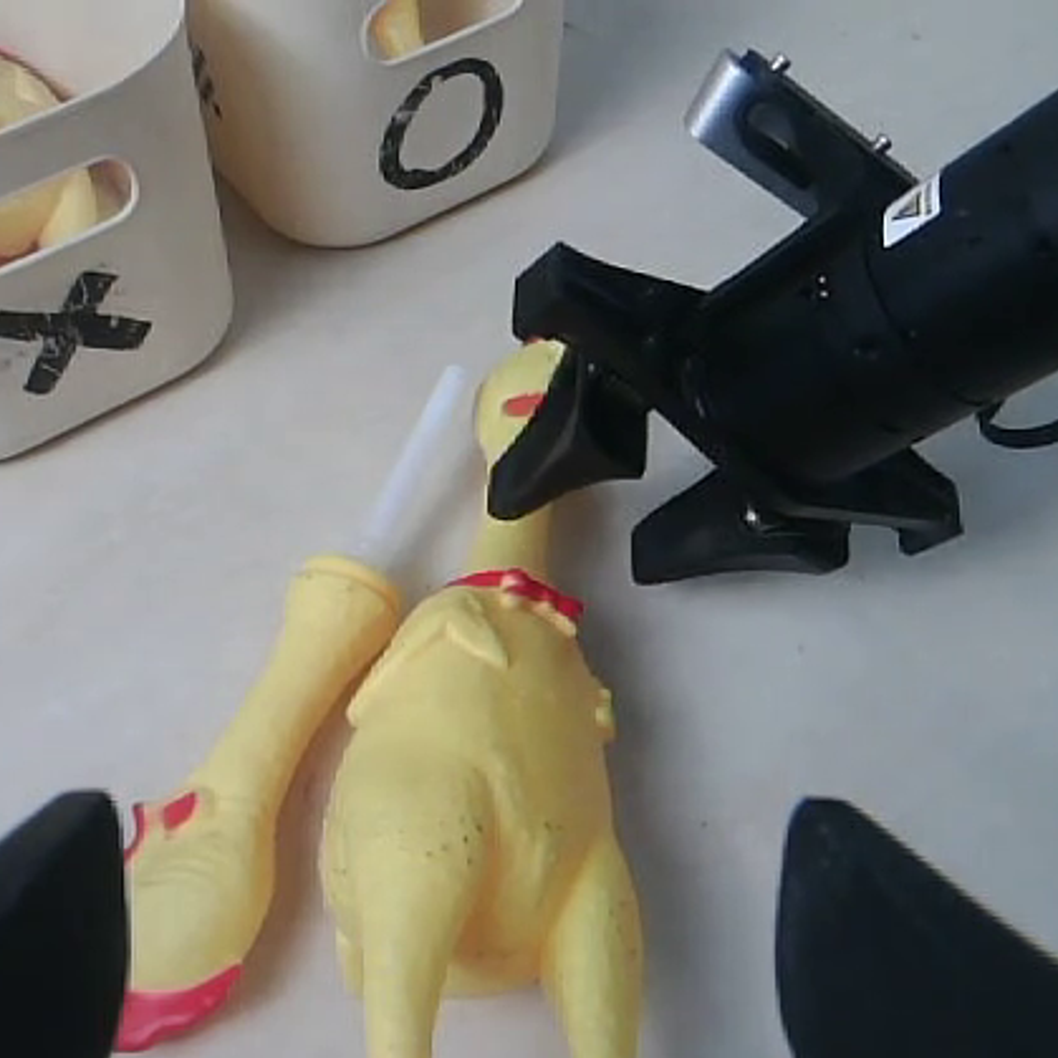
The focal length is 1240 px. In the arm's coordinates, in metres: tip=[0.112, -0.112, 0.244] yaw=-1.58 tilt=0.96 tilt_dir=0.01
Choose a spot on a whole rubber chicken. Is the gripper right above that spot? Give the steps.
Whole rubber chicken: at (478, 877)
Spot straight below the gripper: below the image
Gap right in the image: about 0.003 m
Gap up in the image: about 0.069 m
Image right, in the arm's axes = (cos(yaw), sin(yaw)) = (cos(-1.58), sin(-1.58)) = (-0.009, -1.000)
Image up, in the arm's axes = (-sin(yaw), cos(yaw)) = (1.000, -0.009)
Move = gap right * image right + gap up * image up = 0.003 * (-0.009, -1.000) + 0.069 * (1.000, -0.009) = (0.069, -0.004) m
Goal = tip + move = (0.112, -0.112) + (0.069, -0.004) = (0.181, -0.116) m
Distance to move = sqrt(0.069^2 + (-0.004)^2) = 0.069 m
Lined up (within 0.02 m)? 0.069 >= 0.02, so no
